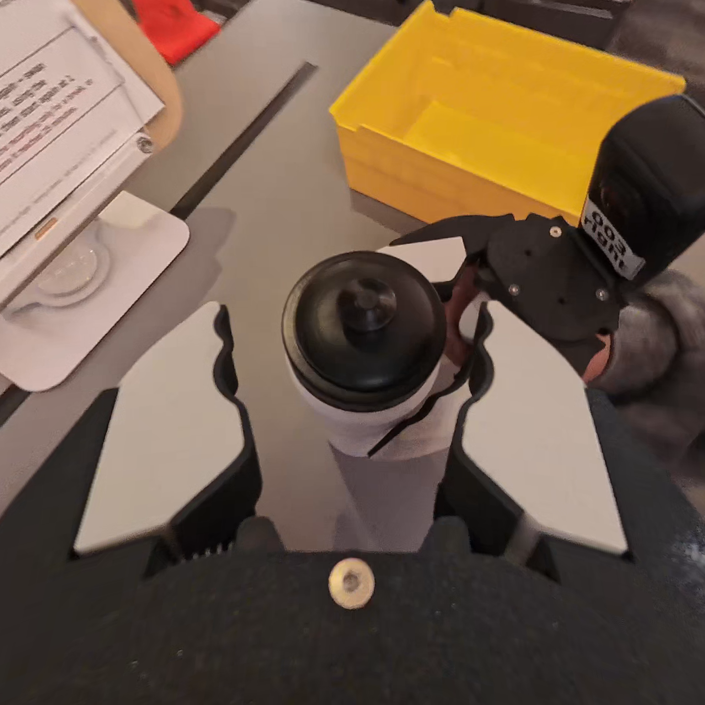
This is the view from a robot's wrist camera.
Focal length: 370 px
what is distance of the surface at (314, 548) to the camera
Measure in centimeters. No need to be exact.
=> ~31 centimeters
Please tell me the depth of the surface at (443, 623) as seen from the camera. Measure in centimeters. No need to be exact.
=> ~5 centimeters
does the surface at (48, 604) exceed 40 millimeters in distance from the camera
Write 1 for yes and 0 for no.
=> 1
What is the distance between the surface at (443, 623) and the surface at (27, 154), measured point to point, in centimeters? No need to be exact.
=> ~35 centimeters
